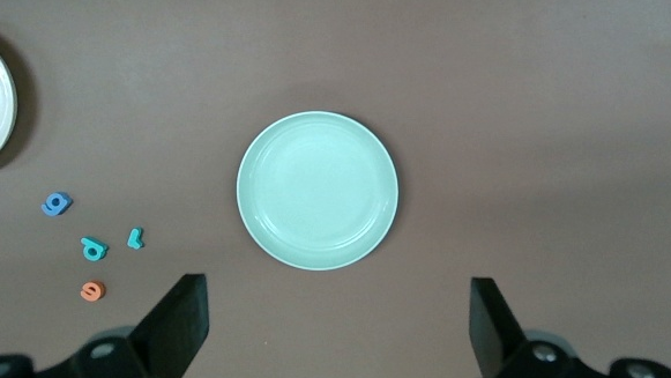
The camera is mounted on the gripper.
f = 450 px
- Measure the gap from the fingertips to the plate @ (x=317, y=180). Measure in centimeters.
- 41.0 cm
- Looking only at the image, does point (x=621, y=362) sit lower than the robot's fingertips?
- yes
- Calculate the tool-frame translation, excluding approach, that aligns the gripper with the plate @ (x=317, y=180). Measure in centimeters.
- left: 5.6 cm, down: 5.9 cm
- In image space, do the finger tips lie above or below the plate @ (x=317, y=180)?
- below
